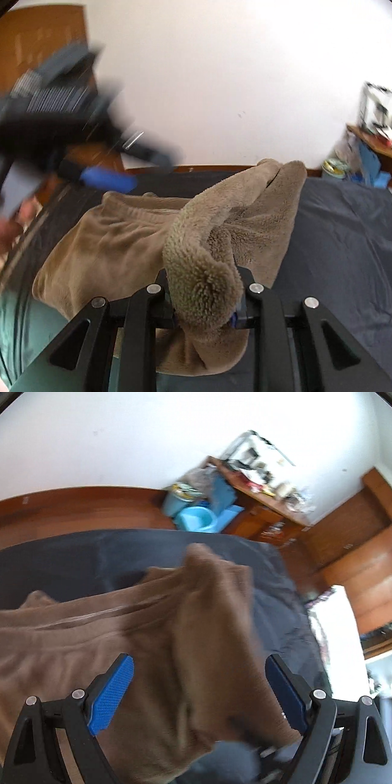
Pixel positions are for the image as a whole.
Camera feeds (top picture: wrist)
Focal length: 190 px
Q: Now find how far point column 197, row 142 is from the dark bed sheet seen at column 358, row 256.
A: 1323 millimetres.
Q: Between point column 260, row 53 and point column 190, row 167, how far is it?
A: 1061 millimetres.
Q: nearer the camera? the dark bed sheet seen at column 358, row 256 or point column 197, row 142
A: The dark bed sheet seen at column 358, row 256.
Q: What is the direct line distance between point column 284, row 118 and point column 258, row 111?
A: 195 millimetres.
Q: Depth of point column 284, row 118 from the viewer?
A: 1150 millimetres.
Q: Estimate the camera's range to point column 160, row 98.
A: 1197 millimetres.
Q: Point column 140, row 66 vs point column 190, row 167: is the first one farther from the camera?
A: No.
